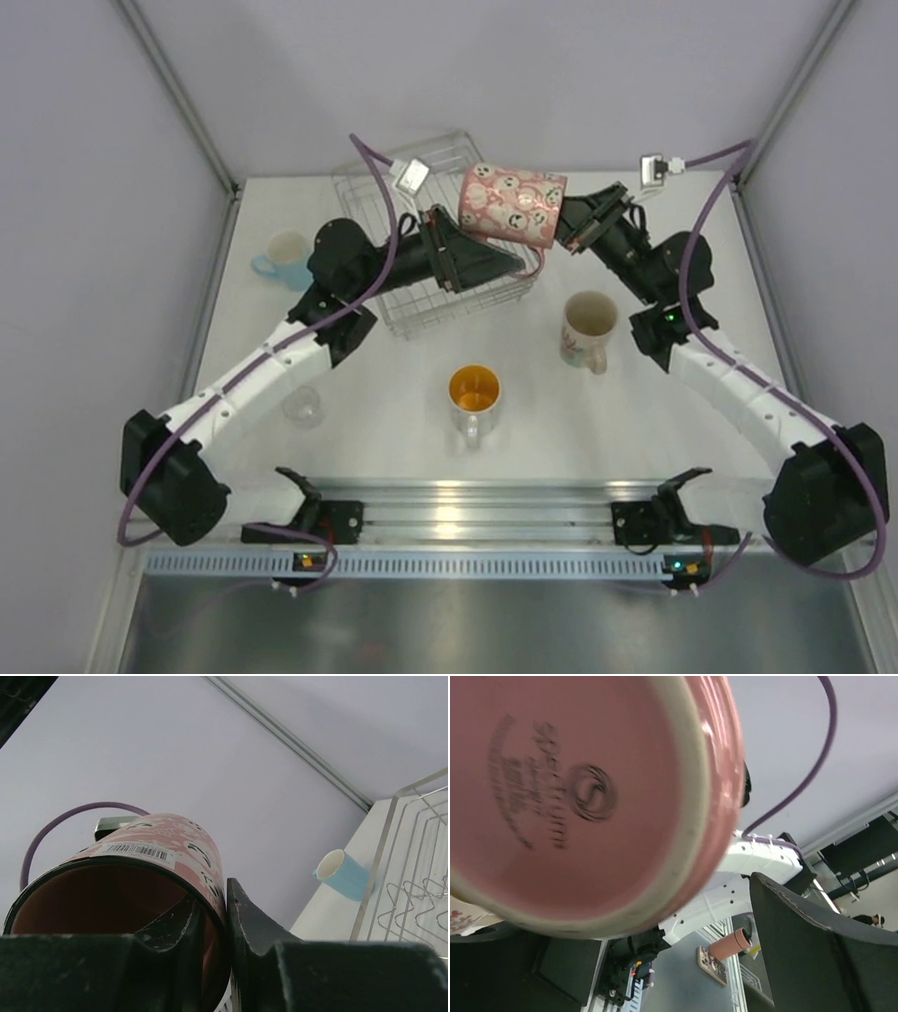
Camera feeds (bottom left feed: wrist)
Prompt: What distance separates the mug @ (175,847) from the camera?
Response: 4.7 inches

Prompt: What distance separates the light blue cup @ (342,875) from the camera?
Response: 23.2 inches

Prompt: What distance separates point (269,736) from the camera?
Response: 32.5 inches

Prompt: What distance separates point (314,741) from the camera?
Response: 30.5 inches

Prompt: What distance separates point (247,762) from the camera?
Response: 32.3 inches

